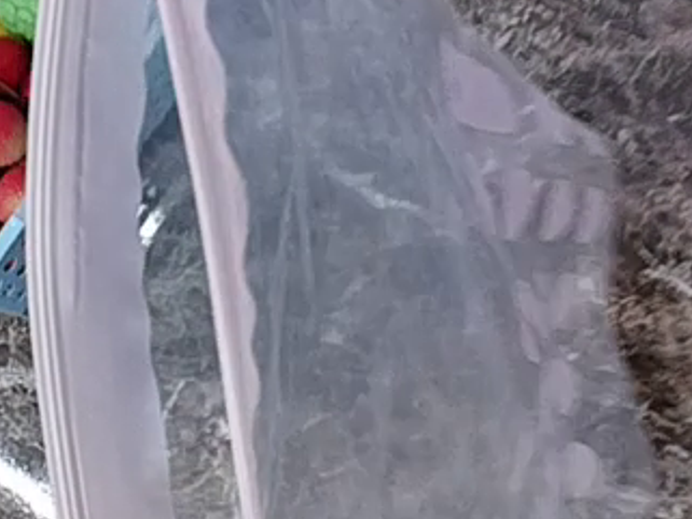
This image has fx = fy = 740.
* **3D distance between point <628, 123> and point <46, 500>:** 424 mm
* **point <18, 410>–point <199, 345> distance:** 125 mm
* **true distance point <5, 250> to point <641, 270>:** 355 mm
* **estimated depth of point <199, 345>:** 421 mm
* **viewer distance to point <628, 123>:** 433 mm
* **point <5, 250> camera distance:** 358 mm
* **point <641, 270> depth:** 411 mm
